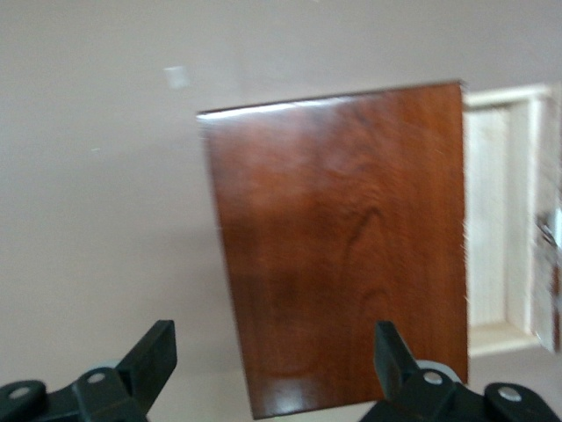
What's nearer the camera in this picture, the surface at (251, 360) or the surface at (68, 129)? the surface at (251, 360)
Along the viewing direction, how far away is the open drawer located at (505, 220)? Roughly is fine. 465 mm
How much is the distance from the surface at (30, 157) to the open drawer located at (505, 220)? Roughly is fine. 702 mm
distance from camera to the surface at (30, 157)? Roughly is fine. 517 mm
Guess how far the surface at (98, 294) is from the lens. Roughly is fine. 565 mm
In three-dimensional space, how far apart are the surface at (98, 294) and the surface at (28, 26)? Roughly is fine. 413 mm
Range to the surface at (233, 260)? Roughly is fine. 348 mm
